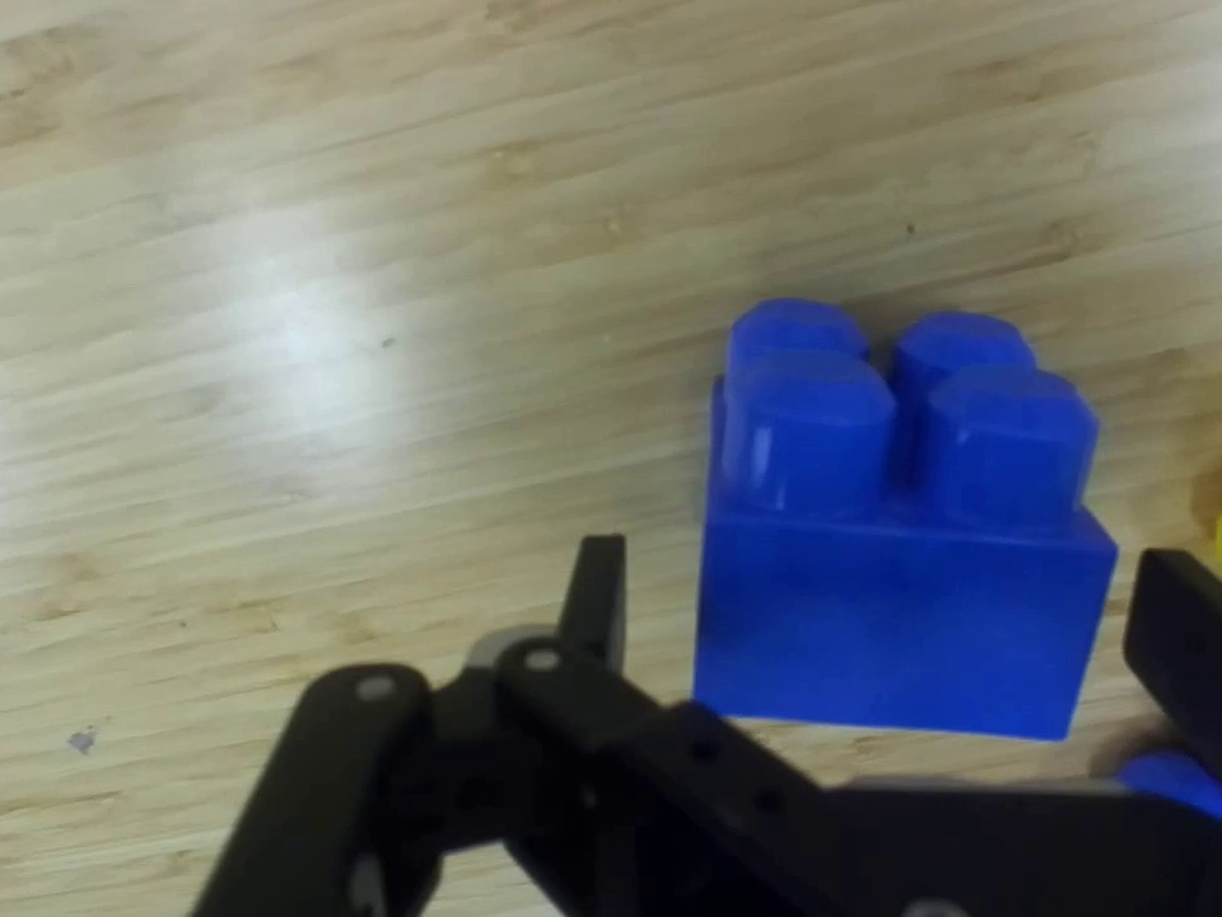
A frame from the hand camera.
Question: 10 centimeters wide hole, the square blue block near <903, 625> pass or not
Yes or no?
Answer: Yes.

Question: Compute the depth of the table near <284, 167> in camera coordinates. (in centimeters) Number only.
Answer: 18.0

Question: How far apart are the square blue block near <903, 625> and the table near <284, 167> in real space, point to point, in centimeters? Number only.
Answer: 14.4

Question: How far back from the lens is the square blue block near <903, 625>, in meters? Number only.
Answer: 0.146

